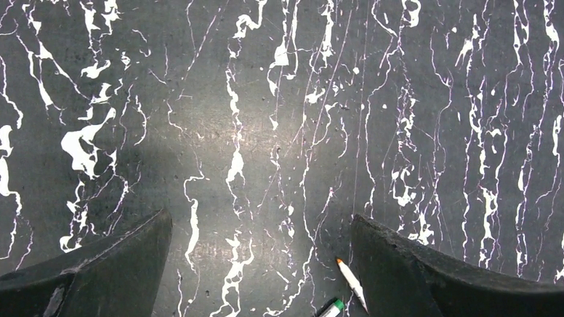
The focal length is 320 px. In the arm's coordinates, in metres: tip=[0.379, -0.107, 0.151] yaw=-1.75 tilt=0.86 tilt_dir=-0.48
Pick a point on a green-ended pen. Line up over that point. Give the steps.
Green-ended pen: pixel (331, 312)
Where the gripper would land: (211, 189)
Offset right in the image ≈ 0.117 m
Offset up in the image ≈ -0.126 m
Image right, in the arm's axes = (cos(yaw), sin(yaw)) = (cos(-1.75), sin(-1.75)) = (-0.178, -0.984)
Image up, in the arm's axes = (-sin(yaw), cos(yaw)) = (0.984, -0.178)
Move = offset right × image right + offset up × image up = 0.117 × (-0.178, -0.984) + (-0.126) × (0.984, -0.178) = (-0.145, -0.093) m
New position = tip + move = (0.379, -0.107) + (-0.145, -0.093) = (0.234, -0.200) m
Length of the move = √((-0.145)² + (-0.093)²) = 0.172 m
Lined up before the move (within 0.02 m)? 0.172 ≥ 0.02, so no
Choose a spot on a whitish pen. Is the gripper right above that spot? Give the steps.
Whitish pen: pixel (342, 268)
Where the gripper would land: (211, 189)
Offset right in the image ≈ 0.131 m
Offset up in the image ≈ -0.085 m
Image right, in the arm's axes = (cos(yaw), sin(yaw)) = (cos(-1.75), sin(-1.75)) = (-0.178, -0.984)
Image up, in the arm's axes = (-sin(yaw), cos(yaw)) = (0.984, -0.178)
Move = offset right × image right + offset up × image up = 0.131 × (-0.178, -0.984) + (-0.085) × (0.984, -0.178) = (-0.107, -0.114) m
New position = tip + move = (0.379, -0.107) + (-0.107, -0.114) = (0.272, -0.221) m
Length of the move = √((-0.107)² + (-0.114)²) = 0.156 m
Lined up (within 0.02 m)? 0.156 ≥ 0.02, so no
